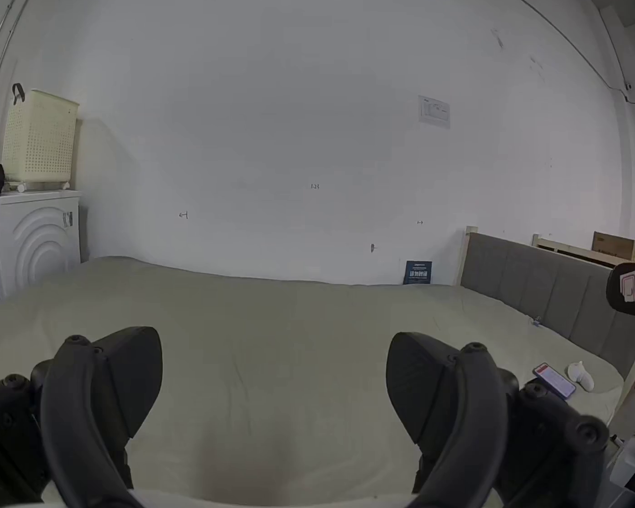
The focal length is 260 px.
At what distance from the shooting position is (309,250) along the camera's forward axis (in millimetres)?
1284

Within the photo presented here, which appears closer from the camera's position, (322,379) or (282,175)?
(322,379)

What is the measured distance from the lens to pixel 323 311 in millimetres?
932

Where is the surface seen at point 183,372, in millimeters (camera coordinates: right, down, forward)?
(-280, 273, 480)

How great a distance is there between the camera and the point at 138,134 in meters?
0.994

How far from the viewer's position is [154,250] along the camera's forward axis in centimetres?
114.8

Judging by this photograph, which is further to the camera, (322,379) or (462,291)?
(462,291)

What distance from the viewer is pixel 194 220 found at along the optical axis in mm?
1152

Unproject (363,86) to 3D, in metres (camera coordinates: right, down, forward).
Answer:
(0.272, -0.856, 1.140)

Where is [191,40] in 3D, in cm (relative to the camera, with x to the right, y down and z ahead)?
(-62.4, -111.6, 90.9)

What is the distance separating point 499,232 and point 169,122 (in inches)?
82.44

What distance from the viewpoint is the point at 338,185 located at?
1.237m

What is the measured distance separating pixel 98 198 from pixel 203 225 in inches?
26.07

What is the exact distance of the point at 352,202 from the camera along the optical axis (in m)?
1.269

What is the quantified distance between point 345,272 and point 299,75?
1040 mm

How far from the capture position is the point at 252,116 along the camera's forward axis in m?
1.083

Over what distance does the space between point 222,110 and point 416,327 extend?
1.260 m

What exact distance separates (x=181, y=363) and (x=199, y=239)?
796mm

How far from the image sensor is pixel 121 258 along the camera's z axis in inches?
42.19

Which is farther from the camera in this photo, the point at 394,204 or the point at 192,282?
the point at 394,204

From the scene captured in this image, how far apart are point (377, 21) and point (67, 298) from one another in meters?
2.001
